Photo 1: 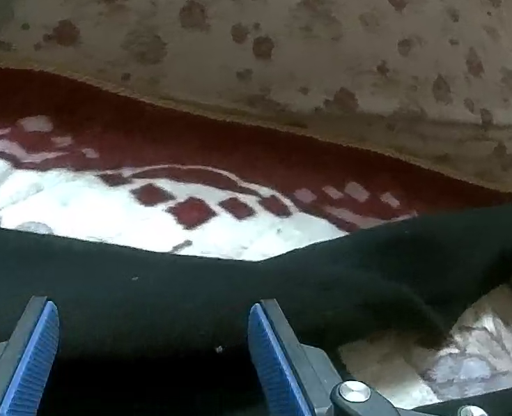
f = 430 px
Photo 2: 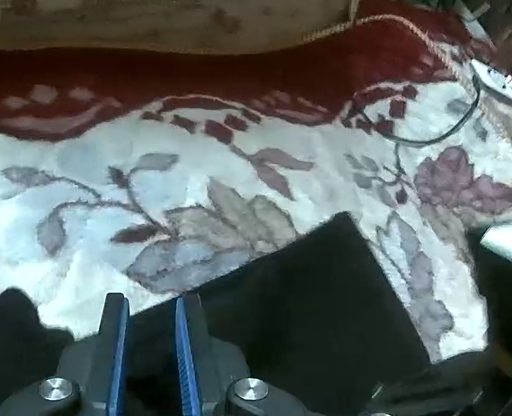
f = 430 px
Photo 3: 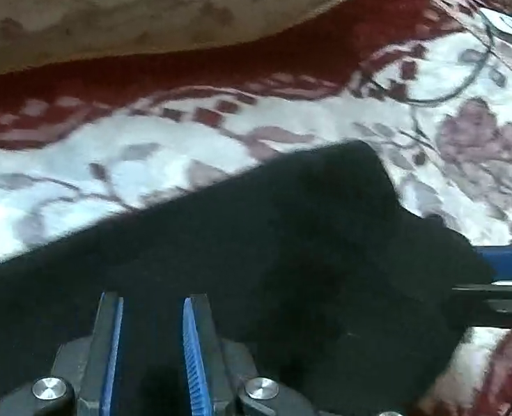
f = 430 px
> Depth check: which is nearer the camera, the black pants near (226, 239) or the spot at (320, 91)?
black pants near (226, 239)
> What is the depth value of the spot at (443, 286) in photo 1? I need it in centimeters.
24.6
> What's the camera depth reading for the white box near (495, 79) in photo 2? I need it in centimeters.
60.1
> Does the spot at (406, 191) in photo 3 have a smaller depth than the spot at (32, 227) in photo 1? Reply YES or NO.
NO
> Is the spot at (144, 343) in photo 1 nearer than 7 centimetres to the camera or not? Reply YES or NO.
NO
